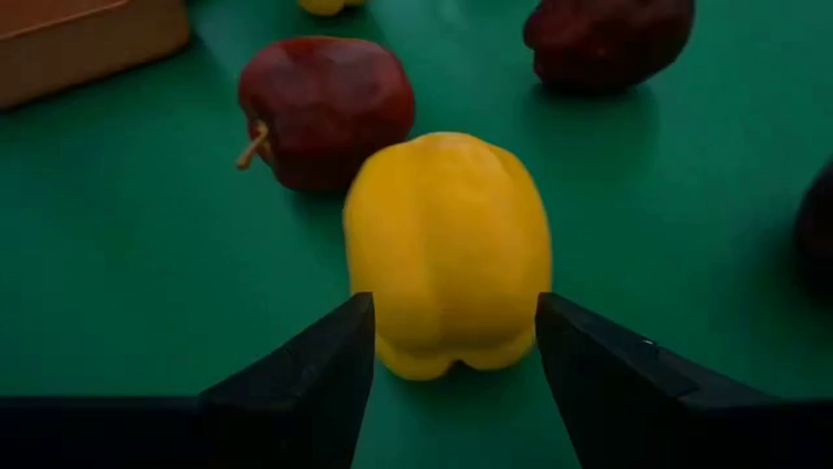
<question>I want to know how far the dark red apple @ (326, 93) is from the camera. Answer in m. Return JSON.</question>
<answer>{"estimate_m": 0.190}</answer>
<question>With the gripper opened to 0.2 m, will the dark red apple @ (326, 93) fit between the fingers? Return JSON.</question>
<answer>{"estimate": true}</answer>
